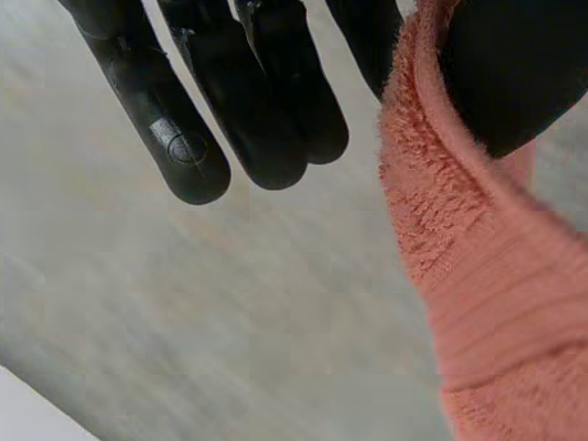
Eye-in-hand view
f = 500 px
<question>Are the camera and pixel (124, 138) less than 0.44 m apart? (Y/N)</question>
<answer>N.</answer>
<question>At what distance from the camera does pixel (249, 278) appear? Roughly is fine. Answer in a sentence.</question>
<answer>In camera coordinates, pixel (249, 278) has a depth of 0.60 m.</answer>
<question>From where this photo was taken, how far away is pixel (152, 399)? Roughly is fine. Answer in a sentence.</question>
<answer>Pixel (152, 399) has a depth from the camera of 0.60 m.</answer>
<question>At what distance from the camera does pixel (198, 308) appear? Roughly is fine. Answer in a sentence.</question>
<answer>Pixel (198, 308) is at a depth of 0.61 m.</answer>
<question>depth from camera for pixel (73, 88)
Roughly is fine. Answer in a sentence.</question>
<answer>The photo places pixel (73, 88) at a depth of 0.65 m.</answer>
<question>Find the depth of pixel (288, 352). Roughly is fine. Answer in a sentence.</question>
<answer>Pixel (288, 352) lies at roughly 0.59 m from the camera.</answer>
